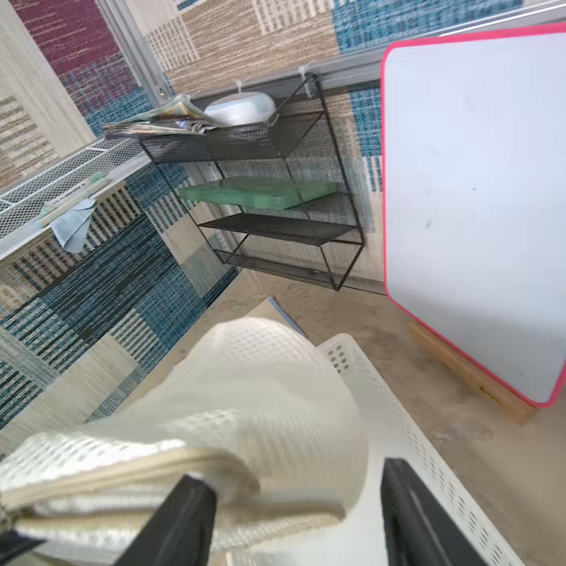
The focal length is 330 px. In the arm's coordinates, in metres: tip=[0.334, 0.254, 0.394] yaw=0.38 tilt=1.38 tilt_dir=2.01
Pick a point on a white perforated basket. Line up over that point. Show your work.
White perforated basket: pixel (340, 556)
Going straight down, the gripper lands at: (319, 507)
Error right in the picture ≈ -0.067 m, ignoring height (the point only appears right of the landing spot because of the viewpoint)
Error up in the picture ≈ 0.087 m, ignoring height (the point only appears below the landing spot because of the viewpoint)
Picture right, in the arm's axes = (cos(yaw), sin(yaw)) = (cos(0.38), sin(0.38)) = (0.929, 0.371)
Picture up, in the arm's axes = (-sin(yaw), cos(yaw)) = (-0.371, 0.929)
Move = error right × picture right + error up × picture up = -0.067 × (0.929, 0.371) + 0.087 × (-0.371, 0.929) = (-0.095, 0.056) m
New position = tip + move = (0.334, 0.254) + (-0.095, 0.056) = (0.239, 0.310) m
Distance to move = √((-0.095)² + 0.056²) = 0.110 m
Lined up already (within 0.02 m)? 0.110 ≥ 0.02, so no
